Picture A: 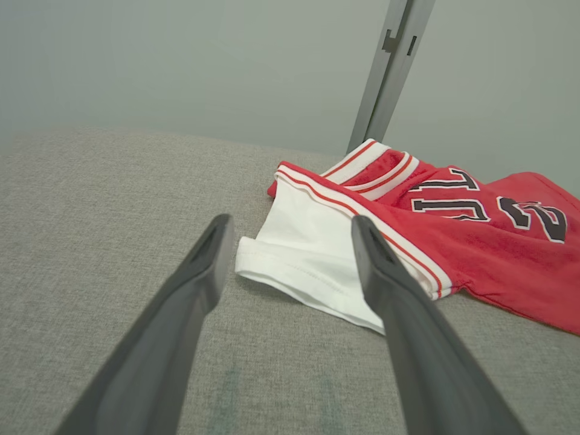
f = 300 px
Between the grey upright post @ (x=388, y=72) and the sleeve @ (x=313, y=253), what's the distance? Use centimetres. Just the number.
54.3
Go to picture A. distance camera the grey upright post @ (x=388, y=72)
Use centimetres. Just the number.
59.5
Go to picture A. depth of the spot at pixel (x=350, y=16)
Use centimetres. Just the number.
52.6
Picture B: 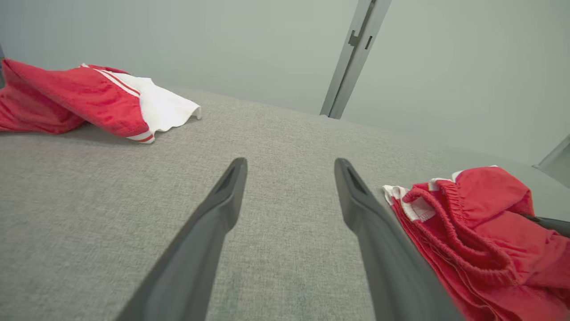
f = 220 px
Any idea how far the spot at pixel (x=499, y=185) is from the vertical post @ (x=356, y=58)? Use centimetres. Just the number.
50.6
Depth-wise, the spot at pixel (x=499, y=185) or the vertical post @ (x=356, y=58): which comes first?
spot at pixel (x=499, y=185)
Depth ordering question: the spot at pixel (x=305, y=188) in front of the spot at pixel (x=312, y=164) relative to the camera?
yes
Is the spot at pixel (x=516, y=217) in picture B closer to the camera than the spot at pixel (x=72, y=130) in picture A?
yes
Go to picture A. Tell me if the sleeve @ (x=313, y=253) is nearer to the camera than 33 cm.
yes
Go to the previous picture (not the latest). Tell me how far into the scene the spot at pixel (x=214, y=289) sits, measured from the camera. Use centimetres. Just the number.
8.4
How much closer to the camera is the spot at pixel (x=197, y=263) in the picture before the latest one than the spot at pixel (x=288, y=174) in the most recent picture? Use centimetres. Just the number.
16.5
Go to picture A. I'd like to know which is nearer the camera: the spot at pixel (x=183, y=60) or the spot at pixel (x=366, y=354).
spot at pixel (x=366, y=354)
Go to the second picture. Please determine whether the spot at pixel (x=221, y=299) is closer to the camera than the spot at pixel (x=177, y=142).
yes
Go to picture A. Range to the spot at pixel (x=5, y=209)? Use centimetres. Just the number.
21.6
